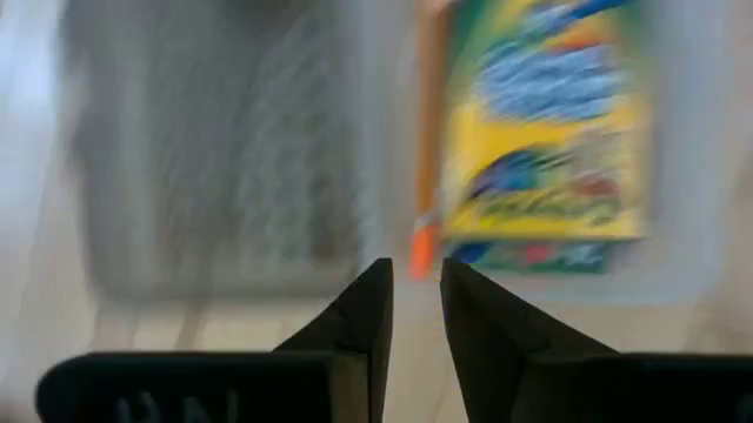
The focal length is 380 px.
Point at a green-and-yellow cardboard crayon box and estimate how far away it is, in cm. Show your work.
Location: (551, 129)
Endpoints: (446, 119), (650, 120)
Apparent span = sqrt((650 - 446)**2 + (120 - 119)**2) = 204 px
Actual span ~ 9.3 cm
Distance = focal length * actual span / apparent span = 380 * 9.3 / 204 = 17.3 cm
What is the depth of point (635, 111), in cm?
17.5
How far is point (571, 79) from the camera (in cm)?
18.1
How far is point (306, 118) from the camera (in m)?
0.210
